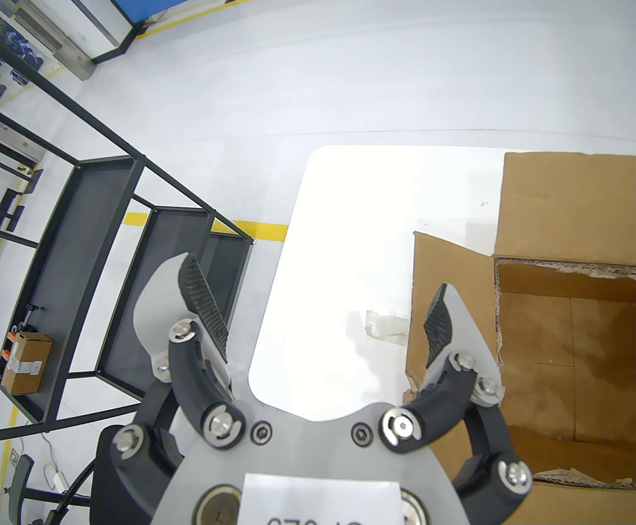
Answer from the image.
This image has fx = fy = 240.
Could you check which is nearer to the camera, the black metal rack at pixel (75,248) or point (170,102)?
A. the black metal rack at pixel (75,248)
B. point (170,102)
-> A. the black metal rack at pixel (75,248)
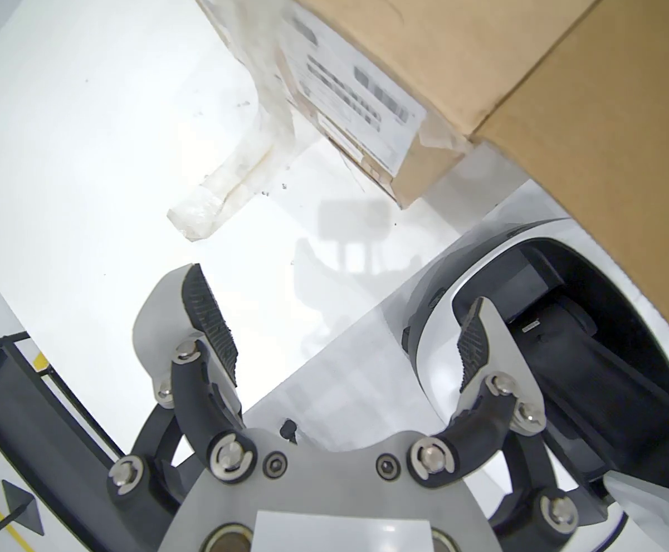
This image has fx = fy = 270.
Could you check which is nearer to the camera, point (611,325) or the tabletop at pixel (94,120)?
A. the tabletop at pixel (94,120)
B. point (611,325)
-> A. the tabletop at pixel (94,120)
